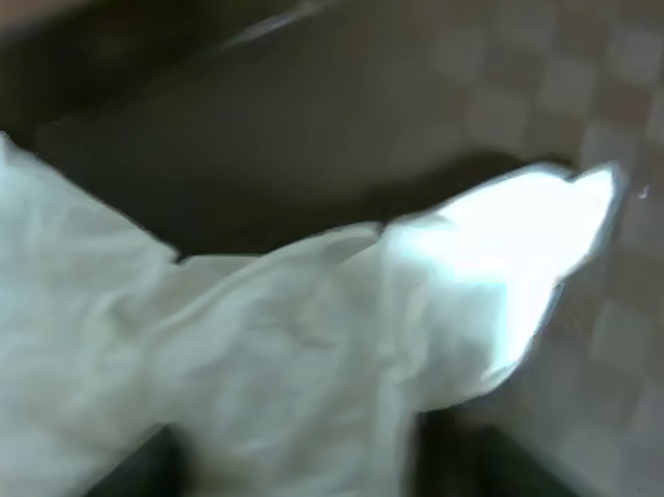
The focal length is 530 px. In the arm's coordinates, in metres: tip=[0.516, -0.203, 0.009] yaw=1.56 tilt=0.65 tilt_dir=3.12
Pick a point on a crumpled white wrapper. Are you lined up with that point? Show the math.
Crumpled white wrapper: at (228, 345)
Spot straight below the gripper: (322, 449)
Gap right in the picture: about -0.017 m
Gap up in the picture: about 0.019 m
Picture right, in the arm's axes = (cos(yaw), sin(yaw)) = (cos(1.56), sin(1.56)) = (0.011, 1.000)
Picture up, in the arm's axes = (-sin(yaw), cos(yaw)) = (-1.000, 0.011)
Move = gap right * picture right + gap up * picture up = -0.017 * (0.011, 1.000) + 0.019 * (-1.000, 0.011) = (-0.019, -0.017) m
Target = tip + move = (0.516, -0.203) + (-0.019, -0.017) = (0.497, -0.220) m
Distance to move = sqrt((-0.019)^2 + (-0.017)^2) = 0.025 m
Lined up (within 0.02 m)? 0.025 >= 0.02, so no
